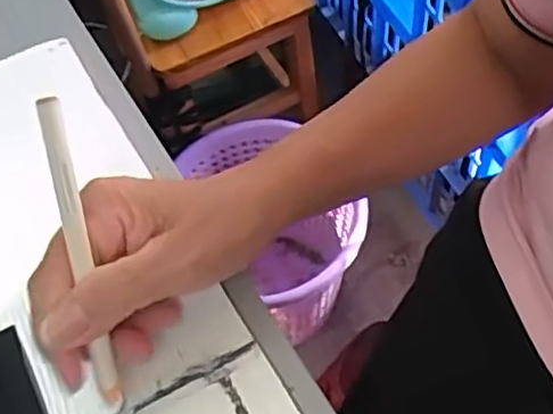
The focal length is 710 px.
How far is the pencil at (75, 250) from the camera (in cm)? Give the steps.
Opposite edges: (46, 96), (112, 405)
Actual size across the view ≈ 13.0 cm
Size in the image = √((112 - 46)² + (405 - 96)²) = 316 px
Distance = focal length × actual size / size in the image = 710 × 13.0 / 316 = 29.2 cm
